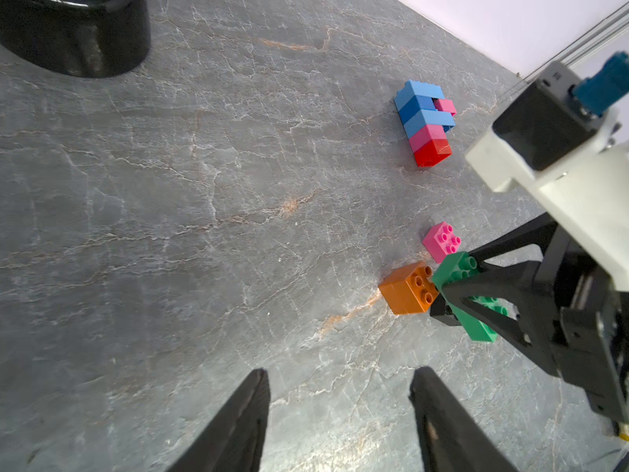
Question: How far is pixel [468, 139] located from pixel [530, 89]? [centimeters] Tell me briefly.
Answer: The distance is about 37.3 cm.

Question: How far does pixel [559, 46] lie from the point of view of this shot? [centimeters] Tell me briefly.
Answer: Its depth is about 58.6 cm.

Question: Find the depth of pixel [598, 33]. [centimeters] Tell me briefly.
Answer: About 54.6 cm.

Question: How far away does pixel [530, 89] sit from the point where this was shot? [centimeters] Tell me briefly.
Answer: Looks like 9.6 cm.

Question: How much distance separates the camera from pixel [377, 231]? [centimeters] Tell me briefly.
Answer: It's roughly 27.4 cm from the lens.

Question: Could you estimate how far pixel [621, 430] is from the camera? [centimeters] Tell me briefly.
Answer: Depth: 36.8 cm.

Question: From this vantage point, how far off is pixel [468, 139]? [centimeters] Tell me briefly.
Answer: The camera is 41.4 cm from pixel [468, 139].

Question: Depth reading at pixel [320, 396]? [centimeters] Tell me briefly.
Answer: I'd say 20.5 cm.

